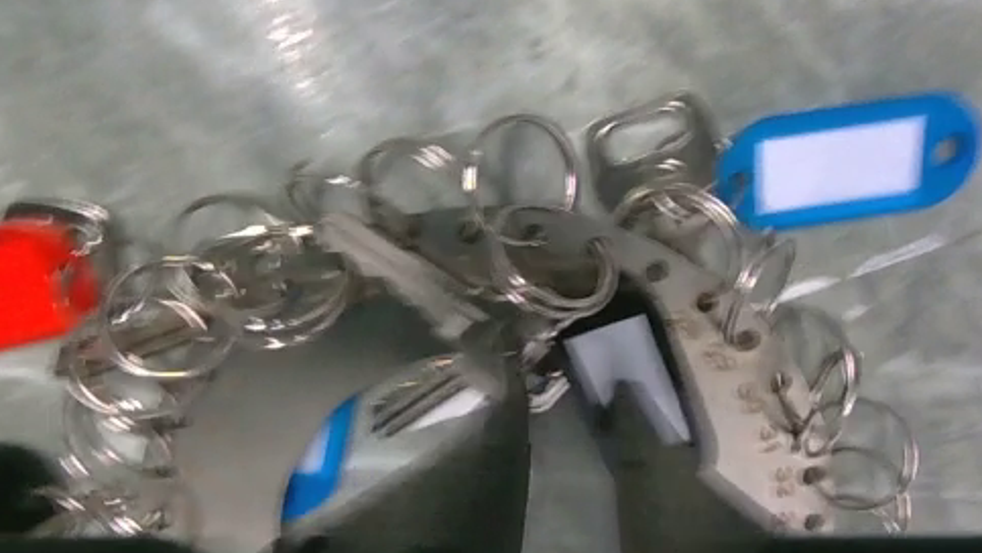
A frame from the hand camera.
Name the side of the red key at column 15, row 283 where the blue-tagged key at column 891, row 155 is, left or right.
1. right 2. left
Answer: 1. right
If the red key at column 15, row 283 is towed to the left on screen, is it being pulled toward the blue-tagged key at column 891, row 155?
1. yes 2. no
Answer: 2. no
